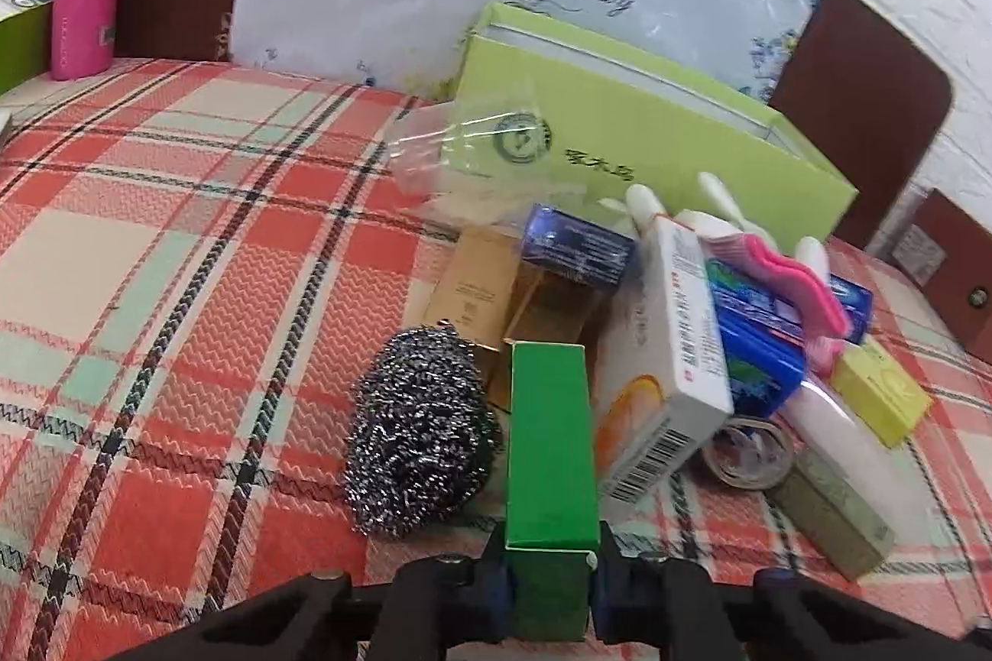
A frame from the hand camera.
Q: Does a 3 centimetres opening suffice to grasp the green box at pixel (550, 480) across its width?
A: Yes.
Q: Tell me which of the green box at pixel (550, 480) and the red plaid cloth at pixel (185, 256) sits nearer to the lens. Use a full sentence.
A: When the green box at pixel (550, 480) and the red plaid cloth at pixel (185, 256) are compared by distance to the camera, the closer is the green box.
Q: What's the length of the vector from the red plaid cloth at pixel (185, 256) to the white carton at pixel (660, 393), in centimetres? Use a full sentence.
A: The Euclidean distance from the red plaid cloth at pixel (185, 256) to the white carton at pixel (660, 393) measures 20.8 centimetres.
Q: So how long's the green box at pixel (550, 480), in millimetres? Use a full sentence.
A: The estimated length of the green box at pixel (550, 480) is 77 millimetres.
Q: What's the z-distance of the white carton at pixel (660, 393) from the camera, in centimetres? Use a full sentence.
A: Measured from the camera, the white carton at pixel (660, 393) is 15.9 centimetres away.
